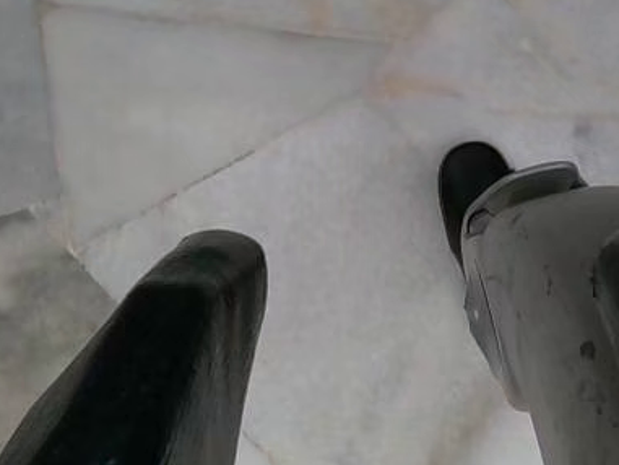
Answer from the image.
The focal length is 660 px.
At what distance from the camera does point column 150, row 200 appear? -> About 65.8 centimetres from the camera.
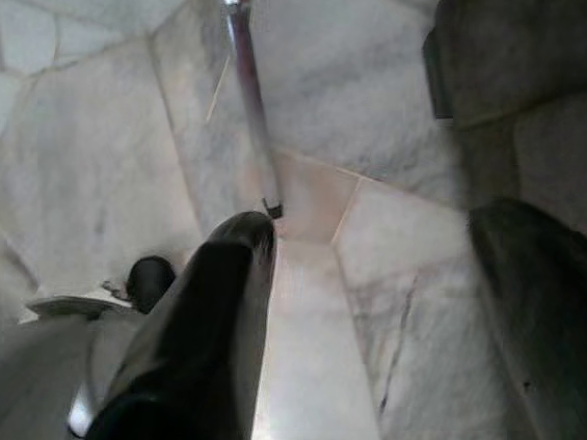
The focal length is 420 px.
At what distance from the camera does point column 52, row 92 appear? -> About 60.9 centimetres from the camera.
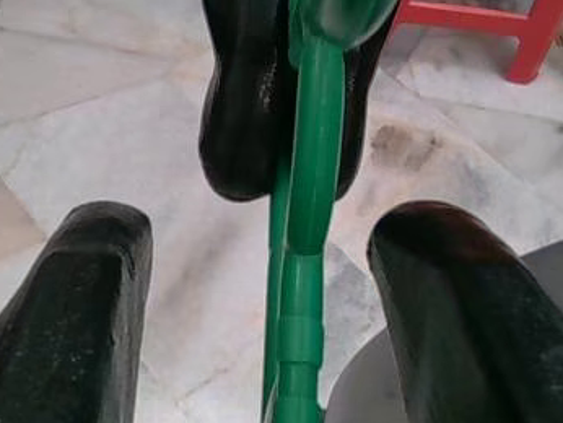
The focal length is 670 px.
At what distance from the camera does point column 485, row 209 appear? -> About 103.8 centimetres from the camera.
